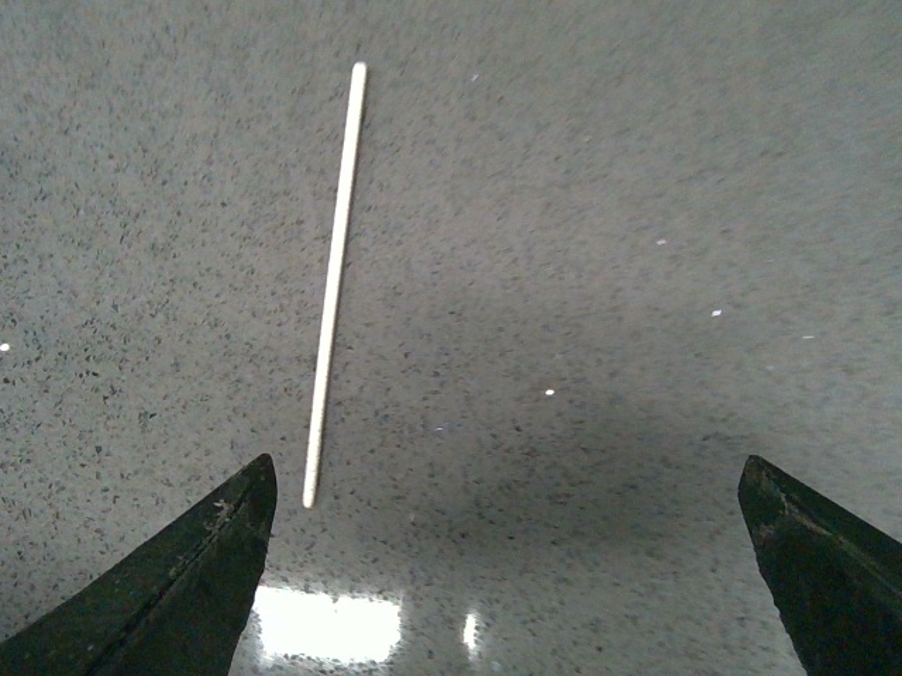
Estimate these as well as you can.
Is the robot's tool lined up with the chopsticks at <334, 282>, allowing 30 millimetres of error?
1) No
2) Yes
1)
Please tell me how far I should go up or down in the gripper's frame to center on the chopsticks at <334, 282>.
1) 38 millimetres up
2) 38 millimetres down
2)
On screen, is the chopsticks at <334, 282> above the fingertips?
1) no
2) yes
2)
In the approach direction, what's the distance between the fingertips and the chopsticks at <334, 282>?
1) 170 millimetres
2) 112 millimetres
1)
